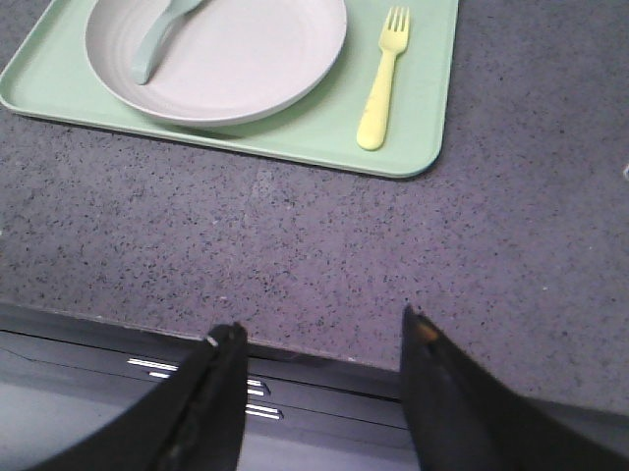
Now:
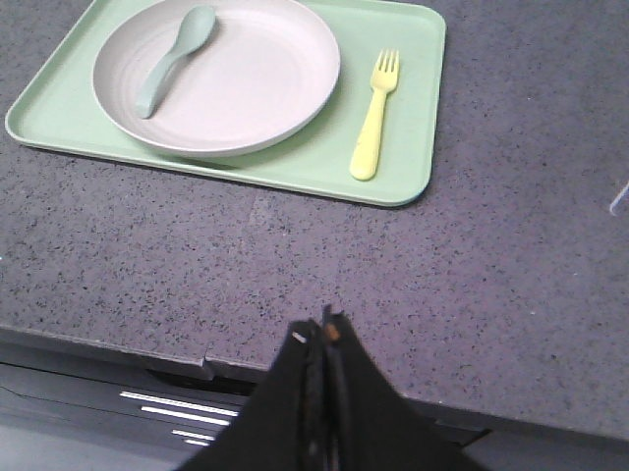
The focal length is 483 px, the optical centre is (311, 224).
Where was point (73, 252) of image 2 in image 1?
[72, 226]
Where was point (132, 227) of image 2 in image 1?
[131, 200]
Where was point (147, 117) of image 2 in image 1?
[144, 83]
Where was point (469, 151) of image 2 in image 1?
[482, 118]
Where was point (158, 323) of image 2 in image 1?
[161, 299]
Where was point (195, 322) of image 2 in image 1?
[198, 298]
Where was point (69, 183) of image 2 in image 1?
[65, 153]
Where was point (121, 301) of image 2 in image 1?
[122, 277]
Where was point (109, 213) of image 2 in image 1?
[108, 185]
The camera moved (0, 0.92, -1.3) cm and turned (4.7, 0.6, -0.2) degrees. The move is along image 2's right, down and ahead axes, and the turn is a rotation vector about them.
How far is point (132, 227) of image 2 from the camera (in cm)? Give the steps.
Match in image 1: (131, 200)
Lens distortion: small
With the camera's turn undone = (131, 200) rotated by (-4.7, -0.6, 0.2) degrees = (125, 239)
Shift in y = 239 - 227 = 12 px
Pixels from centre = 239 - 224 = 15 px
Depth = (focal length * move down - pixels from centre * move ahead) / shift = (483 * 0.92 - 15 * (-1.3)) / 12 = (444.36 - (-19.5)) / 12 = 463.86 / 12 = 38.7 cm
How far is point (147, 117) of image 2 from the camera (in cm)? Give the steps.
Match in image 1: (144, 83)
Lens distortion: small
With the camera's turn undone = (144, 83) rotated by (-4.7, -0.6, 0.2) degrees = (142, 124)
Shift in y = 124 - 117 = 7 px, too small to triangulate
Depth: about 43.7 cm
